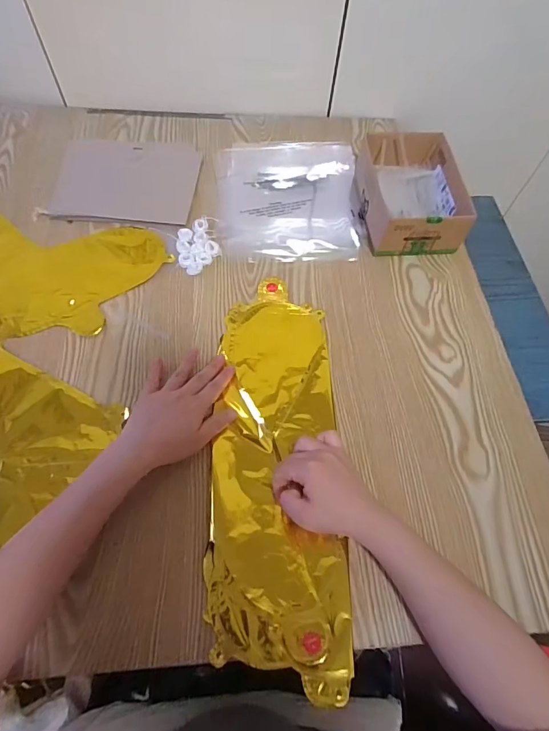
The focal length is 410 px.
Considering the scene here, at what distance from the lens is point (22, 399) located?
0.455 meters

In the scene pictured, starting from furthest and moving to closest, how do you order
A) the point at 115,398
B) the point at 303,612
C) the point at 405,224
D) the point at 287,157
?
the point at 287,157
the point at 405,224
the point at 115,398
the point at 303,612

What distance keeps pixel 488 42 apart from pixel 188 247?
26.64 inches

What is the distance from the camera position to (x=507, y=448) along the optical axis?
46.7 centimetres

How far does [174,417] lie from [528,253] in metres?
1.392

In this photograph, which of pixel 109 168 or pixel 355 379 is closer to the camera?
pixel 355 379

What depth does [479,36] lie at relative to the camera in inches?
28.64

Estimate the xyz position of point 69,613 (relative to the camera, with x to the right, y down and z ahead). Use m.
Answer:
(-0.187, 0.226, 0.370)

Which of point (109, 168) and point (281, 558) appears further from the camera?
point (109, 168)

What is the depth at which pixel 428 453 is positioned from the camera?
0.459m

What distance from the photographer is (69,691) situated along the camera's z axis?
1.878 feet

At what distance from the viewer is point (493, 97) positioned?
78.9cm

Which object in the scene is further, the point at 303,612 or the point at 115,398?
the point at 115,398

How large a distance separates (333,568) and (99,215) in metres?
0.564

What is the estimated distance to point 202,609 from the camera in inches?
14.70

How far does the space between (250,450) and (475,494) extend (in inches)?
9.83

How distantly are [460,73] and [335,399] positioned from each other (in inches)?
28.45

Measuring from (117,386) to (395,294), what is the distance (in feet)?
1.258

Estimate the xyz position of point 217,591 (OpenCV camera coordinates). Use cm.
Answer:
(-5.3, 21.0, 37.7)

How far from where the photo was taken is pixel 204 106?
2.430 feet

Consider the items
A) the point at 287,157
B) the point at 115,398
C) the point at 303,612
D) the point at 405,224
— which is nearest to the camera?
the point at 303,612

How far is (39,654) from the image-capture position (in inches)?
13.93

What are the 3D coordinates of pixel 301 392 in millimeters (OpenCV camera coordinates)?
(31, 31, 481)
